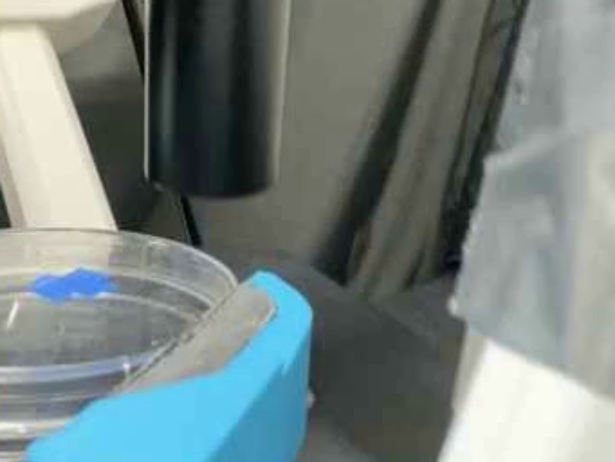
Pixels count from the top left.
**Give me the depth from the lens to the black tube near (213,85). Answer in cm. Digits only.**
23.7

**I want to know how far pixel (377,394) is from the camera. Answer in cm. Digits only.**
29.3

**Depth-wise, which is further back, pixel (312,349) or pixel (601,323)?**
pixel (312,349)

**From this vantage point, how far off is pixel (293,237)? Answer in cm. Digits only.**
104.7

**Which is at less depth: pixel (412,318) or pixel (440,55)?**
pixel (412,318)

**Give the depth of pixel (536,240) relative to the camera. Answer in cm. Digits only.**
11.7

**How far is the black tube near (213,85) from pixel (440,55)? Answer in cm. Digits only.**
81.9

